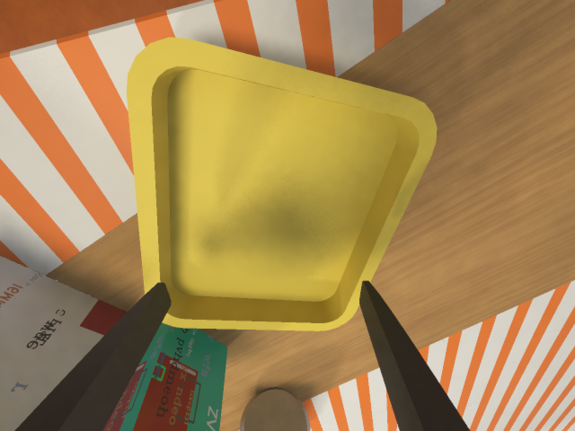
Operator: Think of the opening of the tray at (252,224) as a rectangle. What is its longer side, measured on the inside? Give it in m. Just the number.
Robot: 0.136
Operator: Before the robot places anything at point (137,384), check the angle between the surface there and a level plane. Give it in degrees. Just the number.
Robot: 90
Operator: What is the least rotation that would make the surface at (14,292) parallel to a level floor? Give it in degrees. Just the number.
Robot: 90
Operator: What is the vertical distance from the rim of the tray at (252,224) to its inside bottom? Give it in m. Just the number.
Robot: 0.019
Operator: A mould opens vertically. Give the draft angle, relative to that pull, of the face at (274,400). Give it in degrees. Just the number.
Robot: 0
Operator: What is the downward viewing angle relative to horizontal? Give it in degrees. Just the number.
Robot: 61
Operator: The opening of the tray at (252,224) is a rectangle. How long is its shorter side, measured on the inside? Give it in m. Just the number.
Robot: 0.116
